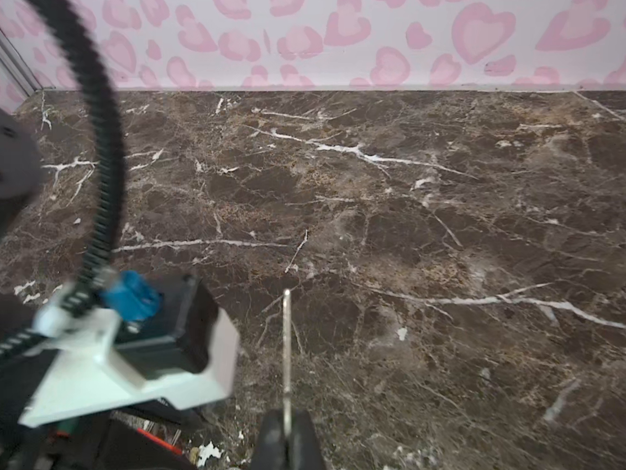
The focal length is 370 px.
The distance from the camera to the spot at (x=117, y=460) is 17.4 cm.
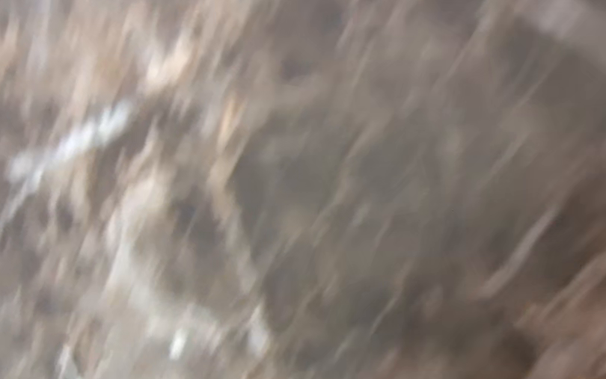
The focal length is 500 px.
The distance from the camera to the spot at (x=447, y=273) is 8.4 cm.
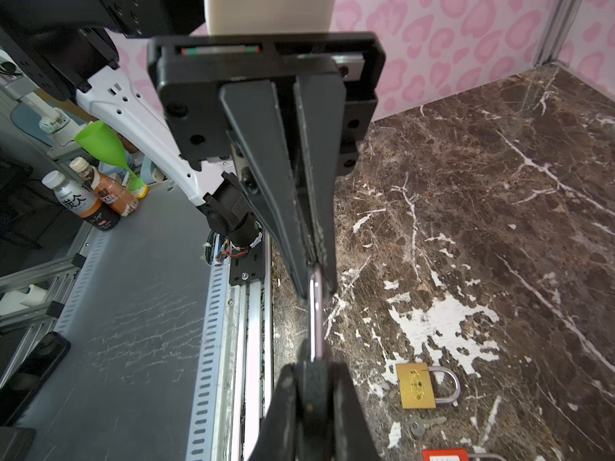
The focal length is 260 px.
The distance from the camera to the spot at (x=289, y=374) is 8.6 cm.
